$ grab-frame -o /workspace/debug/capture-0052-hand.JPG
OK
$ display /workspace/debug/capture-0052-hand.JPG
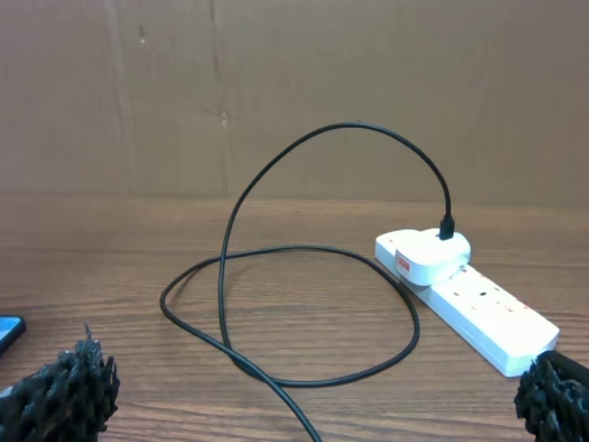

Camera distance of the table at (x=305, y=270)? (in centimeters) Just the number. 46.2
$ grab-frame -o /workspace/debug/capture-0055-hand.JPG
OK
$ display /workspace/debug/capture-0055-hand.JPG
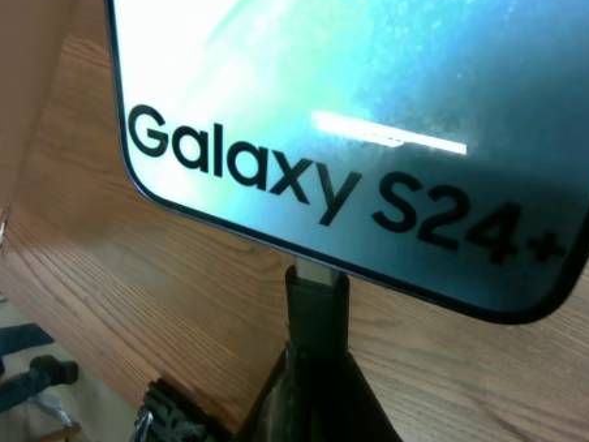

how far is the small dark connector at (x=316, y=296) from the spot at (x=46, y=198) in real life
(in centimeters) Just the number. 71.6
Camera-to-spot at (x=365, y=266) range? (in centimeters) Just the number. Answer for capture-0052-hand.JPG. 46.2
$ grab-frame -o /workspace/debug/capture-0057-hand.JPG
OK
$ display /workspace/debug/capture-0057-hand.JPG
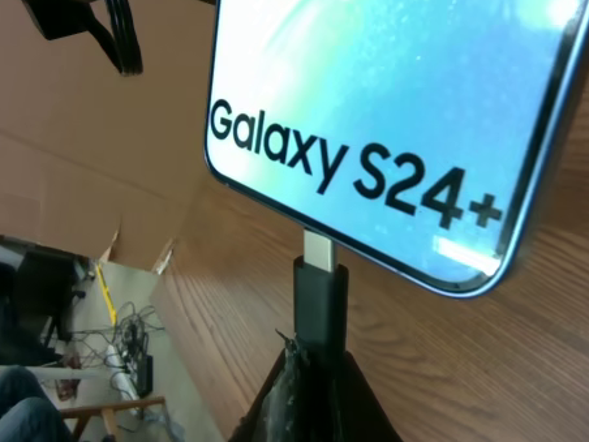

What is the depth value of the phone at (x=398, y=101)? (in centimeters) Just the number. 6.3
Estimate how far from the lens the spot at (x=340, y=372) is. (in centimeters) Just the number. 7.9
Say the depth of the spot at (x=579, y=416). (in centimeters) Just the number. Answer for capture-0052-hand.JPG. 7.5
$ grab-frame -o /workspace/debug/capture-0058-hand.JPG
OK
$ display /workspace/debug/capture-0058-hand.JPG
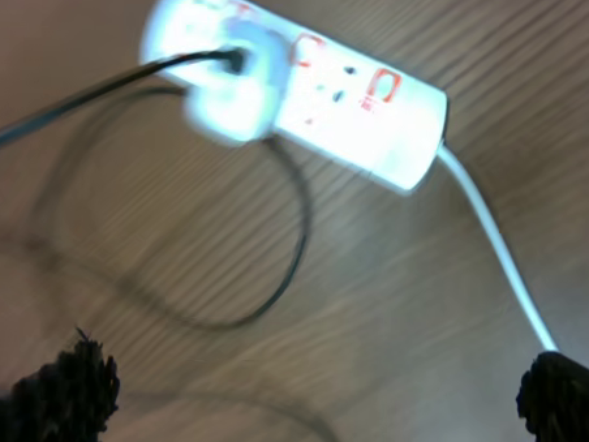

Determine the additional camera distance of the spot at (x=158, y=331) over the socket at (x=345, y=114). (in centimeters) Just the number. 11.0
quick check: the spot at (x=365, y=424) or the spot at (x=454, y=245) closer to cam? spot at (x=454, y=245)
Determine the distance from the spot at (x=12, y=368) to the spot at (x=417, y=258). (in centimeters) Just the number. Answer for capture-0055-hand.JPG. 261.1
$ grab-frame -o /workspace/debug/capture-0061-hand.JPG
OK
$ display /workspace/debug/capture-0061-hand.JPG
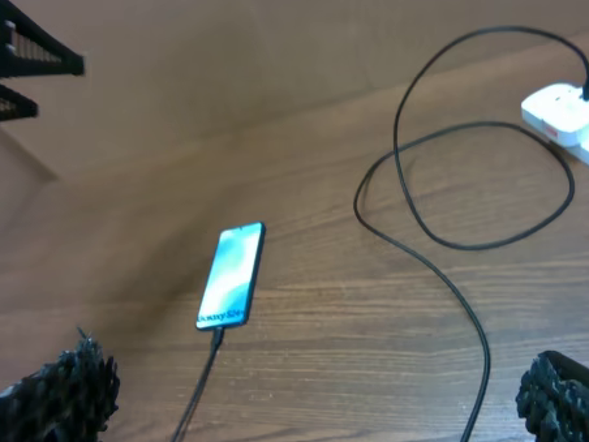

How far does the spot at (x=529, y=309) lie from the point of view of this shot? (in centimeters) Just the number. 37.5
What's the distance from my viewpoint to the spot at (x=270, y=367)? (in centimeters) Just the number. 47.0
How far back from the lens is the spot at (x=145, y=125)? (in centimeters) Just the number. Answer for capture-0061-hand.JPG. 89.4
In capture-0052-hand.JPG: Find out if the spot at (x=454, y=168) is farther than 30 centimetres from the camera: yes
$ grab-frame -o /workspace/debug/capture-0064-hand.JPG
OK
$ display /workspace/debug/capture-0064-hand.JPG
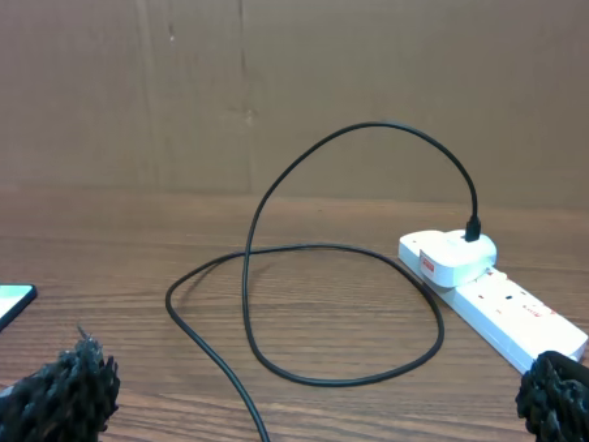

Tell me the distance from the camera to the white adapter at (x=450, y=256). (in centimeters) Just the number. 37.6
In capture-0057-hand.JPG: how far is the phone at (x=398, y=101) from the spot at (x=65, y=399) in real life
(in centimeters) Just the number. 323.5
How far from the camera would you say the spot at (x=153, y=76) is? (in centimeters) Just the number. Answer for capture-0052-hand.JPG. 58.9
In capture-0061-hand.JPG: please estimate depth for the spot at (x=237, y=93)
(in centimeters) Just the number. 78.1
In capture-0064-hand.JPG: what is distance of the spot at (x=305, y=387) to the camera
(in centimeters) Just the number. 31.9
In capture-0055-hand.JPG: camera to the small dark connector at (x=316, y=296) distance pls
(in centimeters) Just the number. 8.5
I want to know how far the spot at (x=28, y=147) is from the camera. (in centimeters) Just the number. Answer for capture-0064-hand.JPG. 68.8
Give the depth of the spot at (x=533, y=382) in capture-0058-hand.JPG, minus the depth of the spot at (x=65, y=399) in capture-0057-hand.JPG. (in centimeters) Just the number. -264.7
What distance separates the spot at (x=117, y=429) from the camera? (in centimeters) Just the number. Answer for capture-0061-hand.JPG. 51.5
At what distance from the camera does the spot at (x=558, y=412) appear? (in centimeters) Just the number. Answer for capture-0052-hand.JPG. 8.2
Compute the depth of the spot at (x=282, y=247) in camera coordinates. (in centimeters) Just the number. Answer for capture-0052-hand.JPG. 50.3
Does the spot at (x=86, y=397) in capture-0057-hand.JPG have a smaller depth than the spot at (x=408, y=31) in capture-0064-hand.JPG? no
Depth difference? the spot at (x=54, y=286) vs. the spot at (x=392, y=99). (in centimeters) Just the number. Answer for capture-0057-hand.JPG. 340.3
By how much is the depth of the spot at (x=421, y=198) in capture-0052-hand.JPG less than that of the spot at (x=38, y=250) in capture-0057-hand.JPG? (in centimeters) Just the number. 280.4
